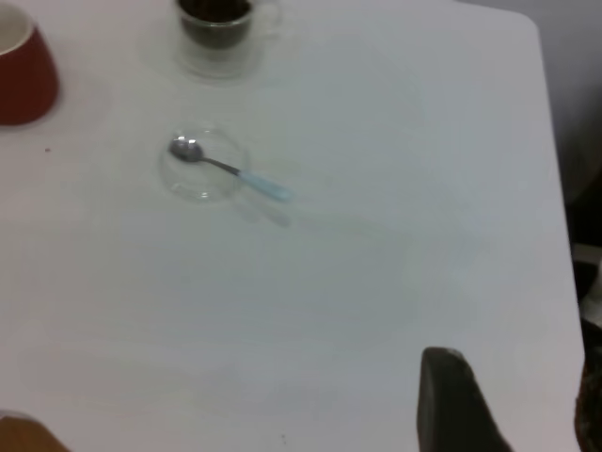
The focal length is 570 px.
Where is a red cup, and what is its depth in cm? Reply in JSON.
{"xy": [28, 71], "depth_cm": 52.1}
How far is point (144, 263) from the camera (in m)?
0.506
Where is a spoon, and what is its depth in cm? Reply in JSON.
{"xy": [184, 148], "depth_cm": 56.8}
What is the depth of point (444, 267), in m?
0.533
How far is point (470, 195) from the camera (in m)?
0.577
